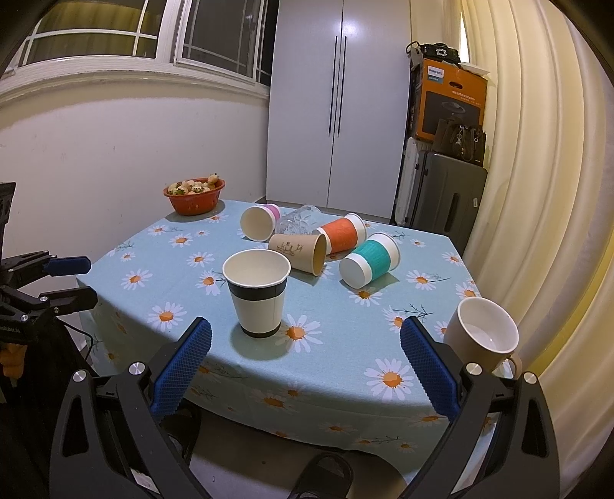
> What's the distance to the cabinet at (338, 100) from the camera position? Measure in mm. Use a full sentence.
Looking through the camera, the cabinet at (338, 100) is about 1381 millimeters away.
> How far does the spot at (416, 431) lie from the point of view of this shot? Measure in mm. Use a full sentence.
From the viewpoint of this photo, the spot at (416, 431) is 213 millimeters away.
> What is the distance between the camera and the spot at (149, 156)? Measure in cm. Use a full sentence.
From the lens, the spot at (149, 156) is about 71.3 centimeters away.
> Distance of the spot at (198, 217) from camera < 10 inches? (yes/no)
No
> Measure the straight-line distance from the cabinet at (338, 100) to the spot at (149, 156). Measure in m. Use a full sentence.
The segment joining the cabinet at (338, 100) and the spot at (149, 156) has a length of 1.280 meters.
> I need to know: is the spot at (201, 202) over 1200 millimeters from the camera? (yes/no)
No
